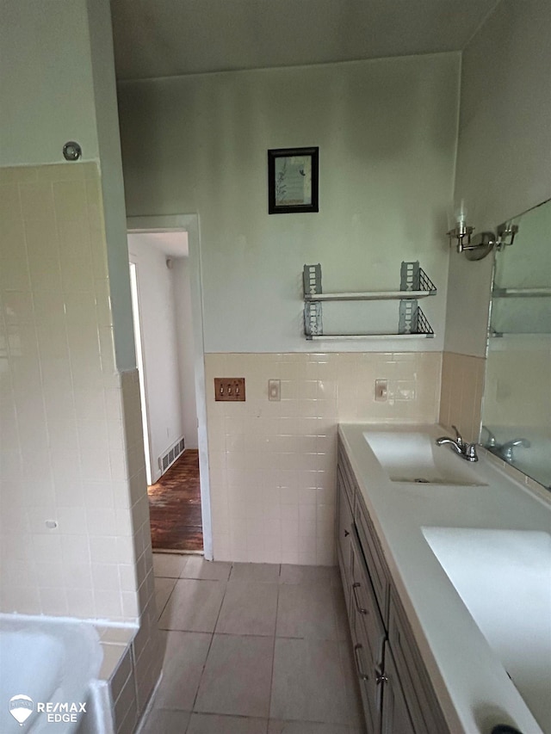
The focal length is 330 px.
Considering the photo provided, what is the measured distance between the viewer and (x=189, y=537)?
2395 millimetres

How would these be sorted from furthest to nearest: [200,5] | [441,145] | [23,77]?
[441,145] → [200,5] → [23,77]

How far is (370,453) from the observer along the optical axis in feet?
4.88

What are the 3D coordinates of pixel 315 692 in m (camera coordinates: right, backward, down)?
(0.17, -1.36, 1.34)

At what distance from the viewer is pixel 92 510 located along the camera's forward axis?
123cm

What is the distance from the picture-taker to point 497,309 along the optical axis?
4.53ft

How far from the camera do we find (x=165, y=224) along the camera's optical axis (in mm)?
1865

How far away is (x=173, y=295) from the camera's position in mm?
3982

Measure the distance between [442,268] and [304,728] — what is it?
2.12 m

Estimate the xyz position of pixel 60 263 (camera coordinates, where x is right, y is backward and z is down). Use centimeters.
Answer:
(-73, -112, -35)

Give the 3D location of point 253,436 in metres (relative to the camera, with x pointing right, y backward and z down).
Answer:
(-0.13, -2.00, 0.42)

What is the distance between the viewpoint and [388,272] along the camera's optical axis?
180 centimetres

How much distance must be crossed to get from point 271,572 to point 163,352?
2.47m

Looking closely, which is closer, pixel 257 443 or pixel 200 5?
pixel 200 5

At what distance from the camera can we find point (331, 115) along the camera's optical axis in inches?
68.0

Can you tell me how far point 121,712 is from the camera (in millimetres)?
1138

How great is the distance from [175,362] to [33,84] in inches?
122

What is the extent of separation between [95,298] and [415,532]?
1.23 metres

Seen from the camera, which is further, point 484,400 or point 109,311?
point 484,400

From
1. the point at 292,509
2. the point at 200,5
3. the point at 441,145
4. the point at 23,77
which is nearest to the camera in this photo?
the point at 23,77

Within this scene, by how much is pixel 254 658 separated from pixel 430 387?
5.25 feet

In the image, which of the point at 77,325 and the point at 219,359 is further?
the point at 219,359

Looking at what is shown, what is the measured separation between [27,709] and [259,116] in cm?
267
